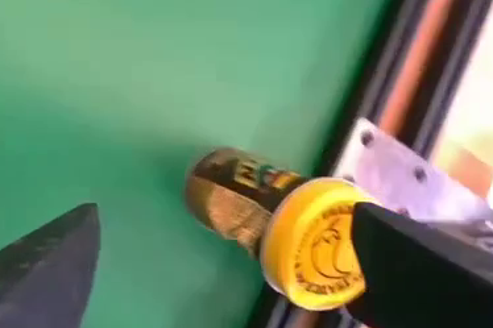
Which side should I shove the metal plate at pixel (400,170) from, right or left, so it slides out of the frame across the more distant side edge?
a. left
b. right
b. right
Does the metal plate at pixel (400,170) appear somewhere other than left of the photo's centre?
a. no
b. yes
b. yes
